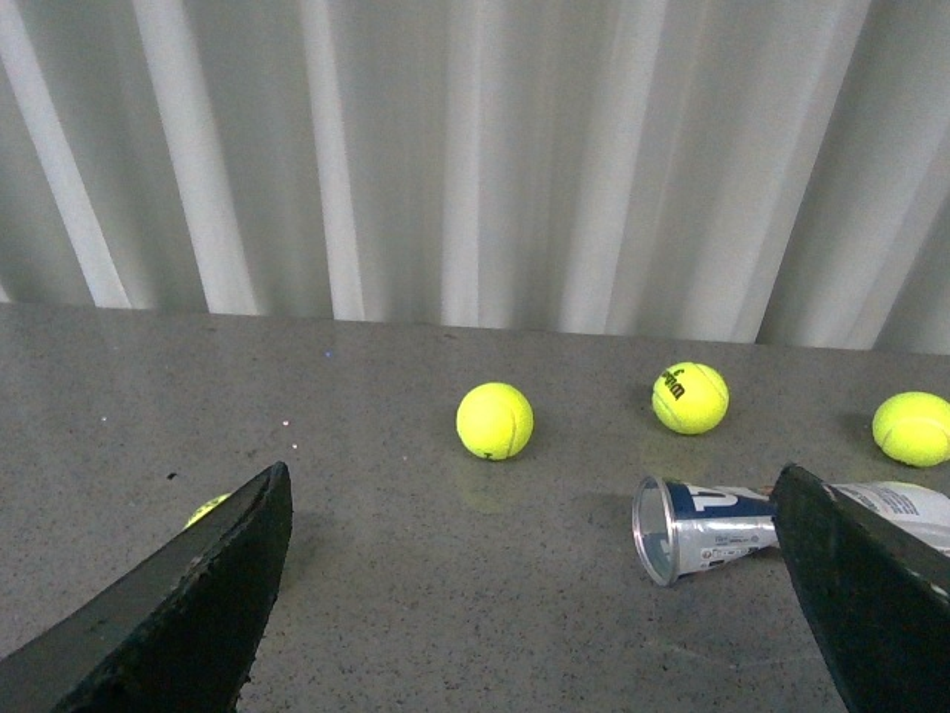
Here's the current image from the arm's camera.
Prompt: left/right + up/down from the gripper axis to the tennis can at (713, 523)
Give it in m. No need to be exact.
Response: Aligning the claw with the tennis can at (713, 523) in the gripper's frame takes 0.15 m right and 0.21 m down.

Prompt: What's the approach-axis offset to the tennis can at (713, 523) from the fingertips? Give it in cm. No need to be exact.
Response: 20 cm from the fingertips.

